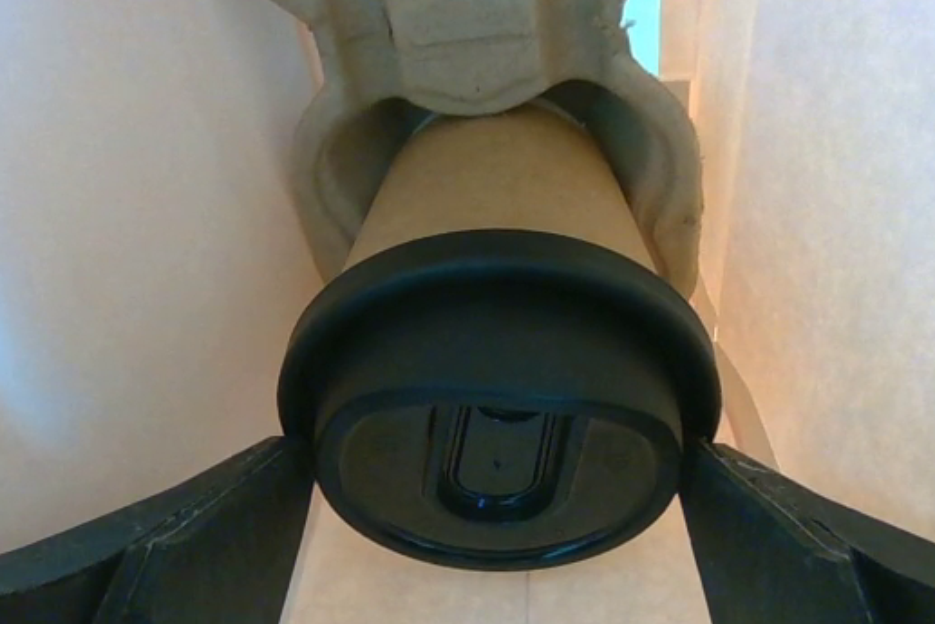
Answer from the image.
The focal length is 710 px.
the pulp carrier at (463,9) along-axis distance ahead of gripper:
9cm
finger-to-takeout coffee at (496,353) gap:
4cm
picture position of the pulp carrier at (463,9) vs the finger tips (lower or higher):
higher
